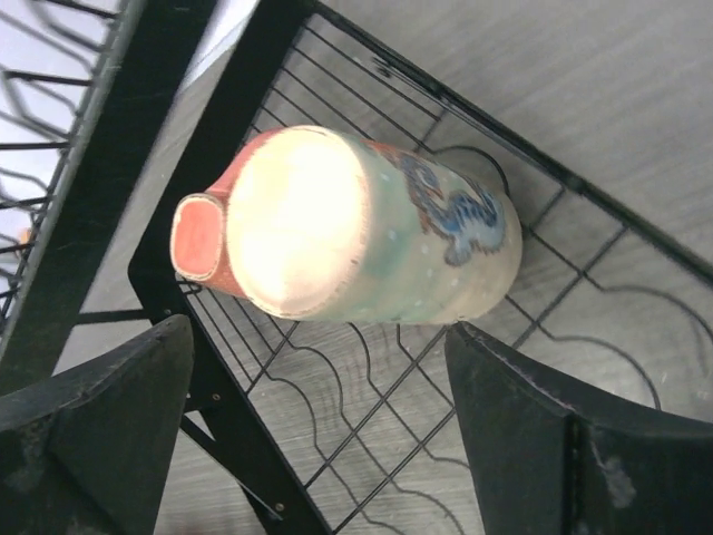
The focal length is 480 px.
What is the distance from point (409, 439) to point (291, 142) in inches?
8.82

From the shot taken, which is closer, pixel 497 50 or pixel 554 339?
pixel 554 339

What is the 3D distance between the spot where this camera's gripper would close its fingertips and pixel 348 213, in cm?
4.1

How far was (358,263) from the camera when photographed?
0.163m

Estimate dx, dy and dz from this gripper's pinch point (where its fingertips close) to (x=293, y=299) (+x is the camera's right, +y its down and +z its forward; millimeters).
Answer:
(-11, -8, 24)

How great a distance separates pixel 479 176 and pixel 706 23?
132mm

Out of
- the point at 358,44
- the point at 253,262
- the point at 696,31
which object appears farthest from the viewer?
the point at 358,44

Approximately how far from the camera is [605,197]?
0.899 ft

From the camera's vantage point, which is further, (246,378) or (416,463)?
(246,378)

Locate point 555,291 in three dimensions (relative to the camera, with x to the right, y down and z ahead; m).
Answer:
(0.115, 0.014, 0.285)

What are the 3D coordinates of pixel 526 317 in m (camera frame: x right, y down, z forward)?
(0.101, 0.030, 0.293)

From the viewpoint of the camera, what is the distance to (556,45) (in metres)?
0.294

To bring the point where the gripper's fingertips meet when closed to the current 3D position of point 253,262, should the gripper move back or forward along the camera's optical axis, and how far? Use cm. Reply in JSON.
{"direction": "forward", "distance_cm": 3.1}

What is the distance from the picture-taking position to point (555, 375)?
100 mm

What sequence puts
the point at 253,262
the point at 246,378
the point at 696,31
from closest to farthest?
the point at 253,262 → the point at 696,31 → the point at 246,378

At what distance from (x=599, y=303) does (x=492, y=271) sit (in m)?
0.065

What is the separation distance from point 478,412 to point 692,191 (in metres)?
0.204

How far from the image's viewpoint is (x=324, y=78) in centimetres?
39.6

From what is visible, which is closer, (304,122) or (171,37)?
(171,37)

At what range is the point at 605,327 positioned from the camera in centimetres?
27.0

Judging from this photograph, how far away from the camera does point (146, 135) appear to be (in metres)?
0.116

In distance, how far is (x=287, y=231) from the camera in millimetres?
172

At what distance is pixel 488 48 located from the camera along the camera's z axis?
1.043 feet

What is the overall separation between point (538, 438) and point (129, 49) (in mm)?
116

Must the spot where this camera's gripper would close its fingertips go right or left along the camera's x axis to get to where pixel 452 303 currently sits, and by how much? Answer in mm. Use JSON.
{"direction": "right", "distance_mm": 58}

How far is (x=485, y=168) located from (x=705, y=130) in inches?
4.42

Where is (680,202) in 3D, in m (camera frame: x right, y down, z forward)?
(0.165, -0.033, 0.255)
